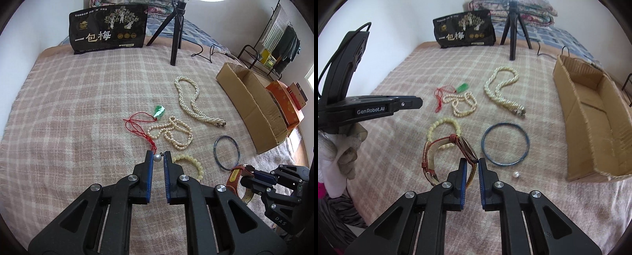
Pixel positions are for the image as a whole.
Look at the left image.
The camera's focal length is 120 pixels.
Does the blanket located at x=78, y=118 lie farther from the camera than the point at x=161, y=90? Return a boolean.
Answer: False
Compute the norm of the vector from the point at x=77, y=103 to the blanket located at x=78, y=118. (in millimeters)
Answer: Going straight from the point at x=77, y=103 to the blanket located at x=78, y=118 covers 33 mm.
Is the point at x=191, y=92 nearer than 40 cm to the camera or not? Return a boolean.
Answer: True
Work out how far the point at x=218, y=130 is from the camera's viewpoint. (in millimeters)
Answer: The point at x=218, y=130 is at a depth of 218 mm.
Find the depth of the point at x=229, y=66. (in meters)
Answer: The point at x=229, y=66 is at a depth of 0.246 m.
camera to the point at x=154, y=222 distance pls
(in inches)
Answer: Relative to the camera, the point at x=154, y=222 sits at a depth of 4.8 in.
